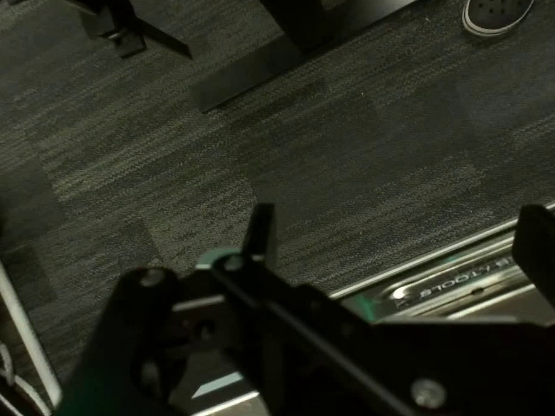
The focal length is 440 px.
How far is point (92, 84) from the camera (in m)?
1.090
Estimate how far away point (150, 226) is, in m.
1.103
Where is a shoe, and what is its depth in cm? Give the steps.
Location: (498, 7)
Opposite edges: (462, 10), (530, 10)
Size in pixels = 530 - 462 = 68 px
True size ~ 13.2 cm
Distance from the camera = focal length * true size / size in pixels = 440 * 13.2 / 68 = 85.4 cm
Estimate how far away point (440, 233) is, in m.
0.992
